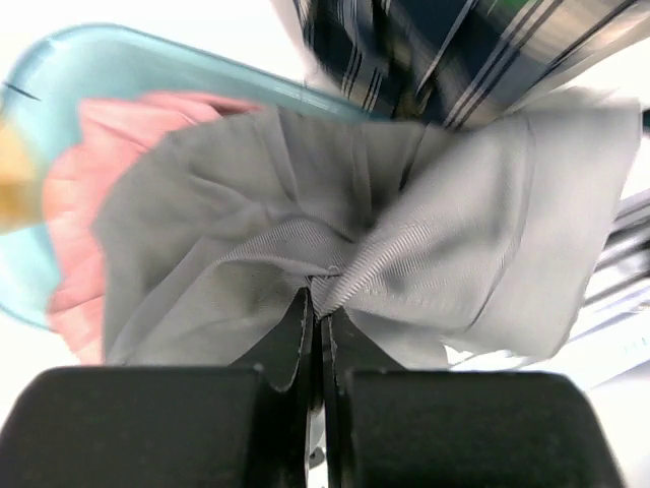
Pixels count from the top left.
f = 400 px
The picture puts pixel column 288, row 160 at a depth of 29 cm.
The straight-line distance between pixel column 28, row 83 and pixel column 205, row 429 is 39 cm.
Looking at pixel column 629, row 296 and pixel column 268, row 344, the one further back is pixel column 629, row 296.
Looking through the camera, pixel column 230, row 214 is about 27 cm away.
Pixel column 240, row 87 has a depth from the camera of 33 cm.
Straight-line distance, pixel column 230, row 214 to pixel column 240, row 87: 13 cm.
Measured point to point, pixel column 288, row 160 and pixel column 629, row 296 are 41 cm apart.
